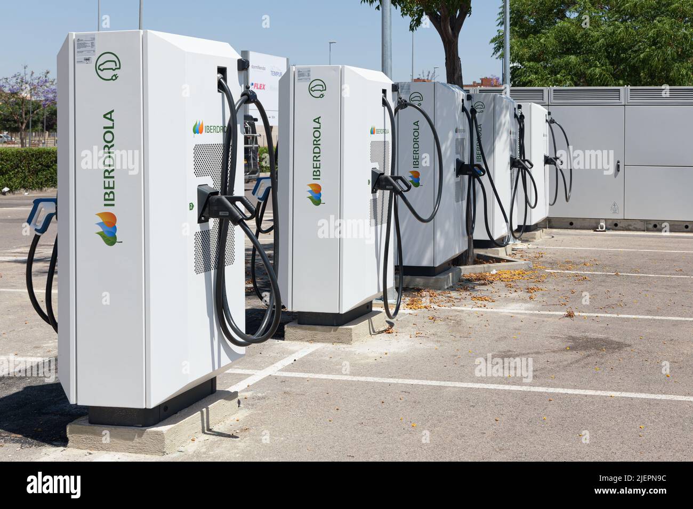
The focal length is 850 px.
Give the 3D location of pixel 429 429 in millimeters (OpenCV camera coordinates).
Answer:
(528, 1111, 5367)

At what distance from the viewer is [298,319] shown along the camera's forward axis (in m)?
8.13

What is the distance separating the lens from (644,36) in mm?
30641

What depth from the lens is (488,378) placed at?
6.63m

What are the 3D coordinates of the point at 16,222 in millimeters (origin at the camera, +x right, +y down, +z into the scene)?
(-7611, -732, 19594)

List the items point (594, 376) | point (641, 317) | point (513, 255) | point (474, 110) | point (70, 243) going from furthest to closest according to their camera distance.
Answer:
point (513, 255) > point (474, 110) > point (641, 317) > point (594, 376) > point (70, 243)

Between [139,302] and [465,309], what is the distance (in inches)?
218

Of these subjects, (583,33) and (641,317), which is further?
(583,33)

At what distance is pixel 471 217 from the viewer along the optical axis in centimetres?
1210

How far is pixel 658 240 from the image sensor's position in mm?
17078

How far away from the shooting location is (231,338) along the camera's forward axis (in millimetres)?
5457

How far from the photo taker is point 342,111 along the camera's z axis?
751cm

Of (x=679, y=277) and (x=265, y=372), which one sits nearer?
(x=265, y=372)

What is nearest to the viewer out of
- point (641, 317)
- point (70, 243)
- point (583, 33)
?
point (70, 243)

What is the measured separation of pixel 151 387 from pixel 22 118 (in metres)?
48.4

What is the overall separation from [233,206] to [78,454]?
1.70m

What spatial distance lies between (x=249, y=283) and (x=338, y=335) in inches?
152

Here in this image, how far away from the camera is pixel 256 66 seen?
33.6 meters

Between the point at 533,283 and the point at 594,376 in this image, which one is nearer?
the point at 594,376

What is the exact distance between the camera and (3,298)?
1016 cm

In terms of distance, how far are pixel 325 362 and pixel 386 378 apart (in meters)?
0.70

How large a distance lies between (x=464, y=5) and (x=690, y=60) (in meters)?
19.4

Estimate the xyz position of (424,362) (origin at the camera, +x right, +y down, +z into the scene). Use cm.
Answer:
(65, 91, 716)
